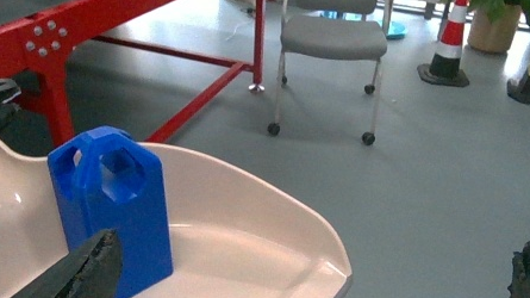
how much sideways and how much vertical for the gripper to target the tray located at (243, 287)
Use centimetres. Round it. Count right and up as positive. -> [-3, -14]
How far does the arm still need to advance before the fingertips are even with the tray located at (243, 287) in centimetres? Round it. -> 12
